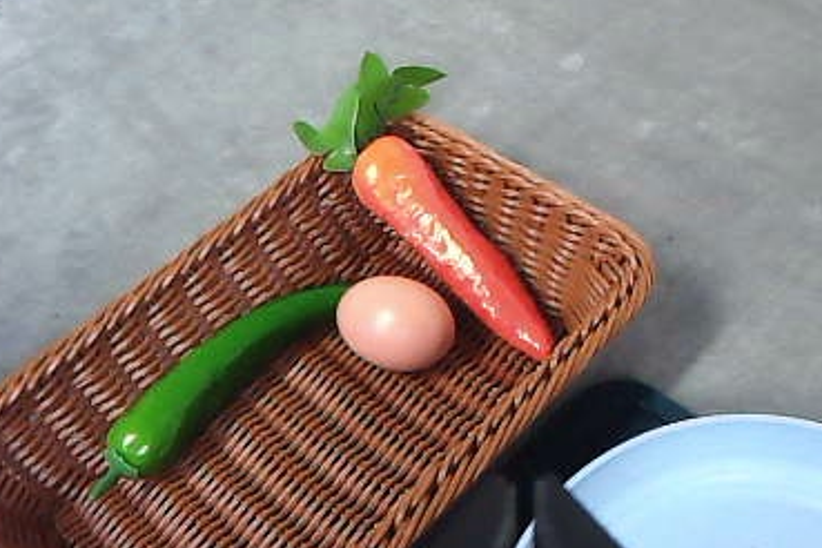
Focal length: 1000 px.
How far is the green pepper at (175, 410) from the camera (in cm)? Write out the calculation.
Actual span ≈ 13.9 cm
Edges: (90, 488), (315, 285)
Apparent span = √((315 - 90)² + (488 - 285)²) = 303 px
Distance from the camera = focal length · actual span / apparent span = 1000 · 13.9 / 303 = 45.9 cm
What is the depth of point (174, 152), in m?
0.64
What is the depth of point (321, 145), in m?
0.51
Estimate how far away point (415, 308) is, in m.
0.46
